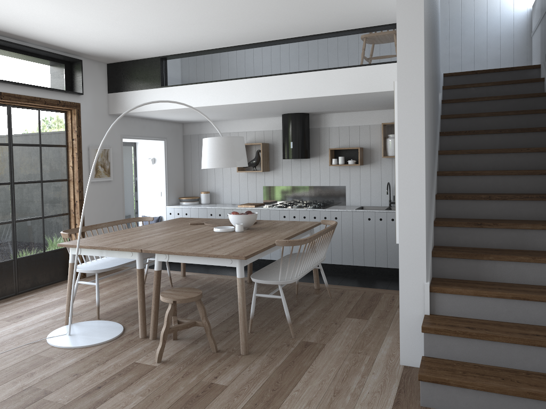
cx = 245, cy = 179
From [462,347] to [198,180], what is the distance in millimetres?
5785

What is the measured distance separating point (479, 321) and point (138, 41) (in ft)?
14.3

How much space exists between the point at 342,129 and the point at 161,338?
458 cm

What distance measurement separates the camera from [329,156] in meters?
6.91

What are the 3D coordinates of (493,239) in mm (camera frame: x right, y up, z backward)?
(1850, -453, -3517)

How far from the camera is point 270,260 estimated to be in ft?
23.1

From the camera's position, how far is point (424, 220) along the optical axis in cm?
318

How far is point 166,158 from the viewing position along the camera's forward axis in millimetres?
7765

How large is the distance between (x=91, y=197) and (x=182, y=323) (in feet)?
10.4

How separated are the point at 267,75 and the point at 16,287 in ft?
12.3

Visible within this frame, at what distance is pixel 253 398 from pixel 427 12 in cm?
294

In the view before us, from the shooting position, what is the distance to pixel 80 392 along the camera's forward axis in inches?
118

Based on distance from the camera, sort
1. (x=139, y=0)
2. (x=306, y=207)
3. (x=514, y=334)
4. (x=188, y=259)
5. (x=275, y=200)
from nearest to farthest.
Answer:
(x=514, y=334) → (x=188, y=259) → (x=139, y=0) → (x=306, y=207) → (x=275, y=200)

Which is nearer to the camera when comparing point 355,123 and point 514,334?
point 514,334

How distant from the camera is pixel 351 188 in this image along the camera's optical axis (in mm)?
7048

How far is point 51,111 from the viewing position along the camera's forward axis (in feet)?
19.0

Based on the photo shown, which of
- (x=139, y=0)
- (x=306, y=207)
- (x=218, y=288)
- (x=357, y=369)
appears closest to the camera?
(x=357, y=369)

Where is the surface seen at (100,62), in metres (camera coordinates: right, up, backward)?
(-1.97, 1.59, -6.36)

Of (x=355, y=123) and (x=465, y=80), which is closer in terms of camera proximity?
(x=465, y=80)

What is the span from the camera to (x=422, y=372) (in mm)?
2737

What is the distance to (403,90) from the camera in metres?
3.20

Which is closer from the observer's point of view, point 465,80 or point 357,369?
point 357,369

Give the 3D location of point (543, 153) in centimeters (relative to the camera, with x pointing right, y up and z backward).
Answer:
(257, 23, -406)
